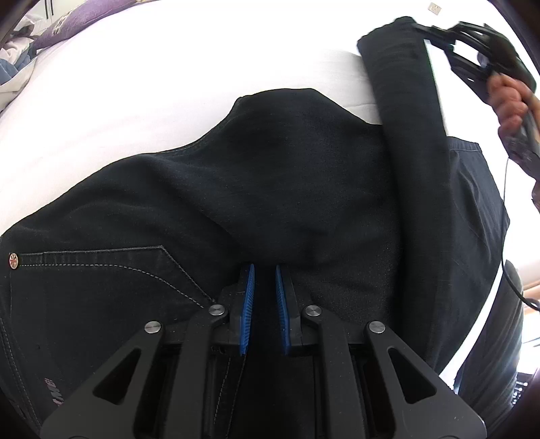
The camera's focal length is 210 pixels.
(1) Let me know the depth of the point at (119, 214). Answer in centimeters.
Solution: Approximately 11.7 cm.
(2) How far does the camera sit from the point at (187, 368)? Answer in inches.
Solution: Around 1.8 in.
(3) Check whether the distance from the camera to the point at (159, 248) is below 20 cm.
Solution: yep
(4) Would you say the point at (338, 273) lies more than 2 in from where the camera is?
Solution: yep
